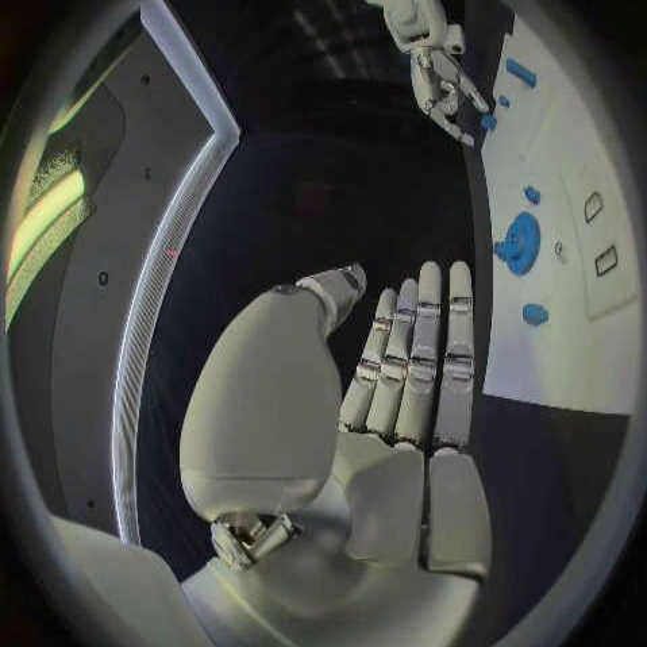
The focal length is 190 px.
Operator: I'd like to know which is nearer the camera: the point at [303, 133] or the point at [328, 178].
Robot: The point at [328, 178]
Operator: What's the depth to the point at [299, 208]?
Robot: Around 38.6 in
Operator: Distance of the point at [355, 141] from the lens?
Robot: Around 41.3 in
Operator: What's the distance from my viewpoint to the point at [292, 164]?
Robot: Around 43.9 in
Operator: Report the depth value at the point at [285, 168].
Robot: Around 44.0 in
